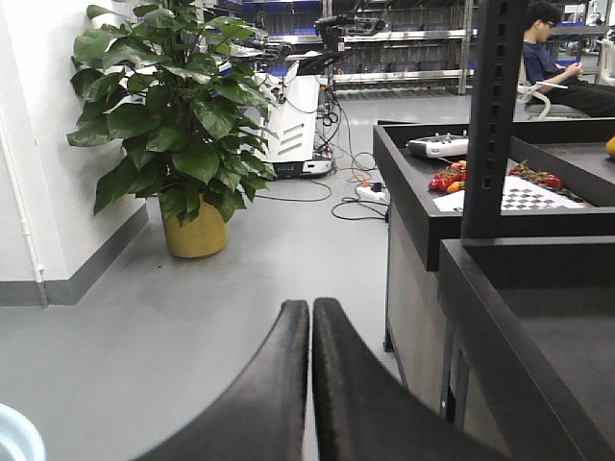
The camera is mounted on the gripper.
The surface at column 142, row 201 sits nine feet from the camera.
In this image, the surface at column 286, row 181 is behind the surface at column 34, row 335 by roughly five feet.
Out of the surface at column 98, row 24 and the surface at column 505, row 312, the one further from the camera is the surface at column 98, row 24.
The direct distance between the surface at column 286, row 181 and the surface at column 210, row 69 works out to five feet.
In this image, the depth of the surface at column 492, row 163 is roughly two feet.
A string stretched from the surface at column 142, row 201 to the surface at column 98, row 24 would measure three feet.
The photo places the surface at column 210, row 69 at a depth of six feet.
